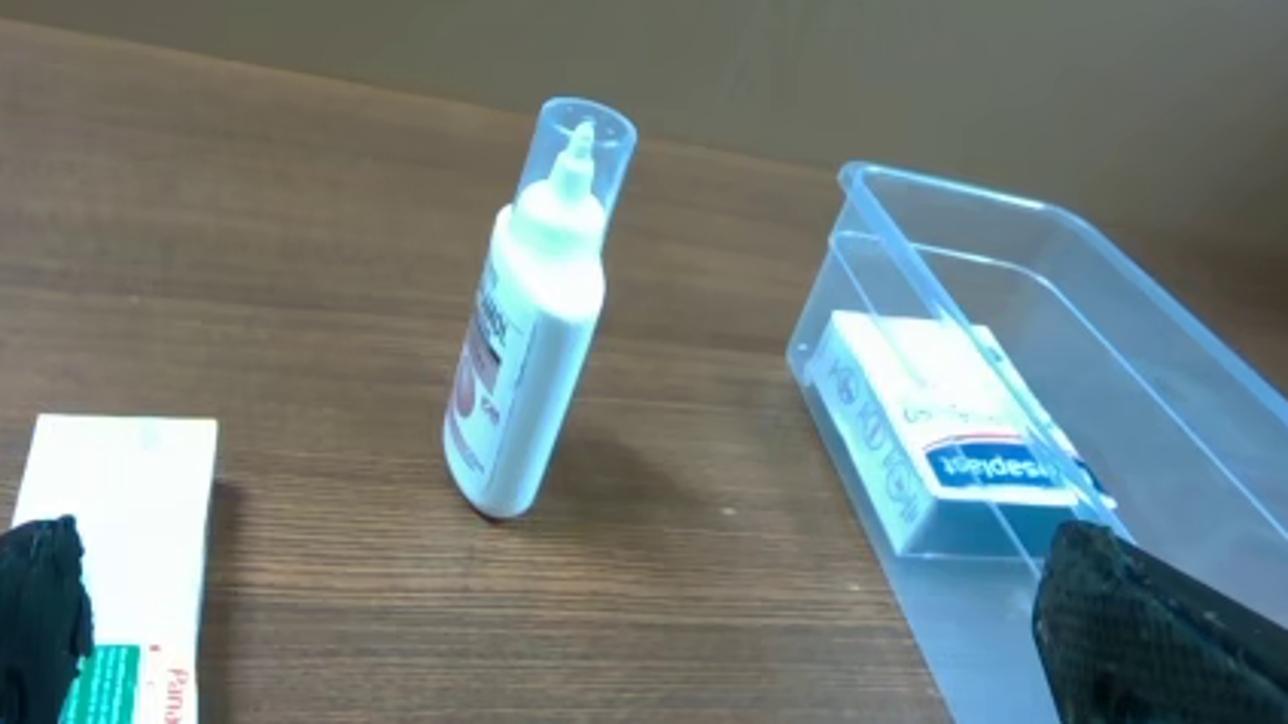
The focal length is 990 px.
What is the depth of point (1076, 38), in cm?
65.2
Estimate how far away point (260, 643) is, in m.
0.270
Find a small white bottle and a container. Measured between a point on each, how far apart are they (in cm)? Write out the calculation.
Small white bottle: pixel (543, 284), depth ≈ 28.8 cm
Container: pixel (1246, 503), depth ≈ 35.4 cm
Gap across the image ≈ 26.6 cm
Depth gap = 35.4 − 28.8 = 6.6 cm
Distance = √(gap across the image² + depth gap²) = √(26.6² + 6.6²) = 27.4 cm
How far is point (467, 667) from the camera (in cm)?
28.1
